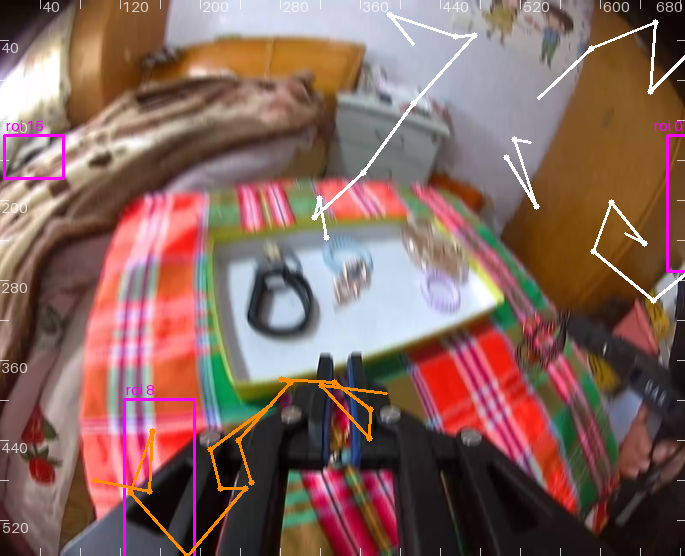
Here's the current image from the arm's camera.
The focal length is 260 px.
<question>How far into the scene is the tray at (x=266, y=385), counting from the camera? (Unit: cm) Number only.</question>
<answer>15.4</answer>
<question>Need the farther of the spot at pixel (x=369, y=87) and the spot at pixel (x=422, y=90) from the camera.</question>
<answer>spot at pixel (x=422, y=90)</answer>
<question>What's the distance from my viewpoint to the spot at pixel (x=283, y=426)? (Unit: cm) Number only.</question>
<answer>7.5</answer>
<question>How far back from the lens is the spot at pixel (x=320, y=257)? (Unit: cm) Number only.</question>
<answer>27.8</answer>
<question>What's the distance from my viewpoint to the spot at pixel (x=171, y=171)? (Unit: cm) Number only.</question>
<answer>37.4</answer>
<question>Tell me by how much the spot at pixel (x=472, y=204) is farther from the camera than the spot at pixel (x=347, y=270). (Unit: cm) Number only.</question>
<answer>84.1</answer>
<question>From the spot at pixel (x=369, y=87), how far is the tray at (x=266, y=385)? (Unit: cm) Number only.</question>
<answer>101.3</answer>
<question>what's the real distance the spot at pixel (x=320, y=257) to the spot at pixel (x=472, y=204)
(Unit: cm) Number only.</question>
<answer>112.4</answer>
